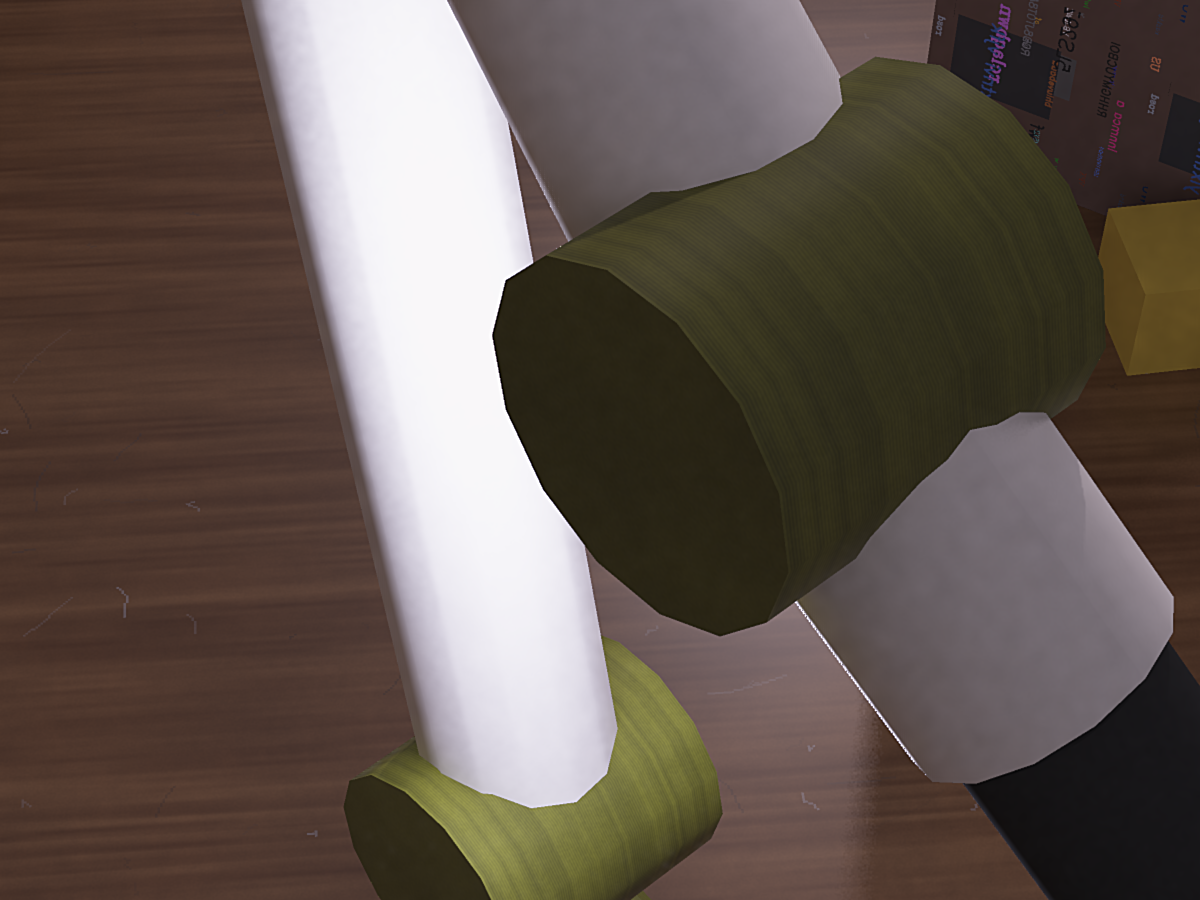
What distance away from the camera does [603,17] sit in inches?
17.53

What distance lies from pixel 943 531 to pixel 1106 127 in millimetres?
614

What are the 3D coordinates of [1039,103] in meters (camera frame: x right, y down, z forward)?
(0.154, -0.122, 1.037)

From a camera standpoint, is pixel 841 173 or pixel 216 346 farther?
pixel 216 346

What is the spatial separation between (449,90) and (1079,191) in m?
0.500

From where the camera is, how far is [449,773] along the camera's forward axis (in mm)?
706

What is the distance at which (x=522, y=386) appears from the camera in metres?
0.456

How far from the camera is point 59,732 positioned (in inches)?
34.86

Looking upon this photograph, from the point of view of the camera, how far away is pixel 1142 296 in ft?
3.205

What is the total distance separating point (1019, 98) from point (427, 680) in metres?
0.436

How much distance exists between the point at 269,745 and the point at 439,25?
35.0 centimetres

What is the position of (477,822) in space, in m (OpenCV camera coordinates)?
(-0.029, 0.088, 0.700)

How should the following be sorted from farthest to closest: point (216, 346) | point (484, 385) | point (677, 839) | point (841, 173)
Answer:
point (216, 346) > point (677, 839) > point (484, 385) > point (841, 173)

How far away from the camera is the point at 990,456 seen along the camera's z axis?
0.442 m

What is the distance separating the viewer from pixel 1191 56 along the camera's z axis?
990mm

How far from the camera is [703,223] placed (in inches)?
16.82

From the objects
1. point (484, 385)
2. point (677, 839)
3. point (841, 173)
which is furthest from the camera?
point (677, 839)

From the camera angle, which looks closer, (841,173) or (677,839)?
(841,173)

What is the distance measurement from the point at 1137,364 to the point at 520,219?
41.8 centimetres

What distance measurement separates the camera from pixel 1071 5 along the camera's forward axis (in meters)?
1.002

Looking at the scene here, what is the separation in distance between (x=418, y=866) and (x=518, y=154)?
406 mm

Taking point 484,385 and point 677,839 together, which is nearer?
point 484,385

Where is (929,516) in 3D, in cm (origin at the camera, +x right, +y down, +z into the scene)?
(4.9, 1.0, 44.0)
